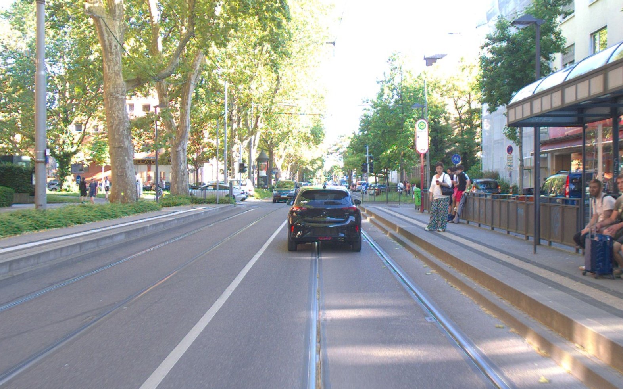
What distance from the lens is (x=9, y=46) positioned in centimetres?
6807

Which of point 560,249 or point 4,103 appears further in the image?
point 4,103

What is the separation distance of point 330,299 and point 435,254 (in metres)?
4.43

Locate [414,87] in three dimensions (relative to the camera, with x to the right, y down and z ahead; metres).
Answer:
(10.00, -10.01, 62.03)

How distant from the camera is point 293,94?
205ft

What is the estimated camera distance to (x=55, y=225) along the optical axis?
17826 mm

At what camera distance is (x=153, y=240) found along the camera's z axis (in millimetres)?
17531

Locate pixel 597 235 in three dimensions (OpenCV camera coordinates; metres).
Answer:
(3.77, 0.52, 8.34)

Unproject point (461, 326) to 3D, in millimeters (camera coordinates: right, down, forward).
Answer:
(1635, 1371, 6961)

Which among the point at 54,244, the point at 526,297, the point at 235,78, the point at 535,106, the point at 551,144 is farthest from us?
the point at 235,78

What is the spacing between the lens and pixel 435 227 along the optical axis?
1629 centimetres

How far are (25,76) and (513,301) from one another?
2737 inches

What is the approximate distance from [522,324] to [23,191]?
143 ft

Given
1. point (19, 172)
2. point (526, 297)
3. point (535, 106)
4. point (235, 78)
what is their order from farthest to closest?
point (235, 78) > point (19, 172) > point (535, 106) > point (526, 297)

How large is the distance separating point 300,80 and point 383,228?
1676 inches

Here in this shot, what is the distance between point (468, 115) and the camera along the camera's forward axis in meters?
69.4

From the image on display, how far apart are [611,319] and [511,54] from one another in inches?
1039

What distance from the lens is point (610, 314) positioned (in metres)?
5.79

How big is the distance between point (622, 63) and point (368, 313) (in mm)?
3958

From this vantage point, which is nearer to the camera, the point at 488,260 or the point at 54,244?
the point at 488,260

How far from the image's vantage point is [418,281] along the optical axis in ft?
33.2

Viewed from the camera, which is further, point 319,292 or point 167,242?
point 167,242

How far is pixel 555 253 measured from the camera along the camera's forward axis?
1104 cm
